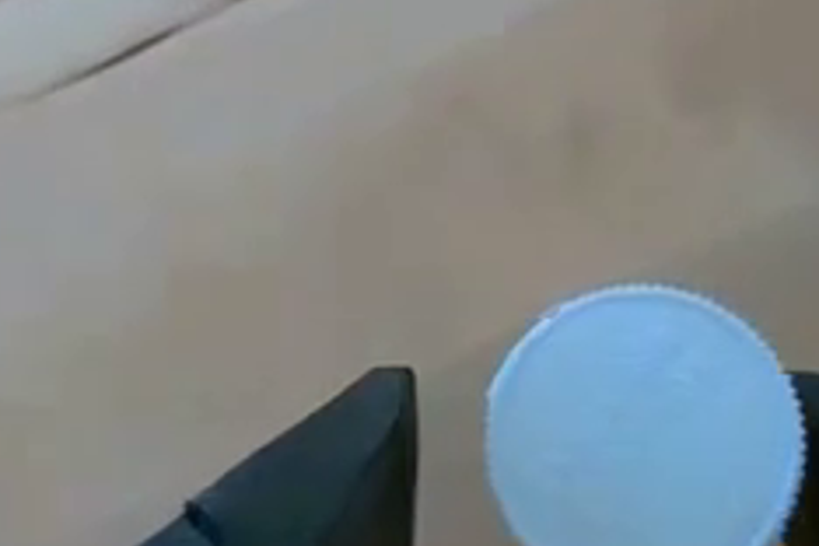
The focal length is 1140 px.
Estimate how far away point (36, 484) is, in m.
0.165
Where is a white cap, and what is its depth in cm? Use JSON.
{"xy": [649, 442], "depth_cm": 9.1}
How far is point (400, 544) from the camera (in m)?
0.094
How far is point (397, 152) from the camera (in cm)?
17.3
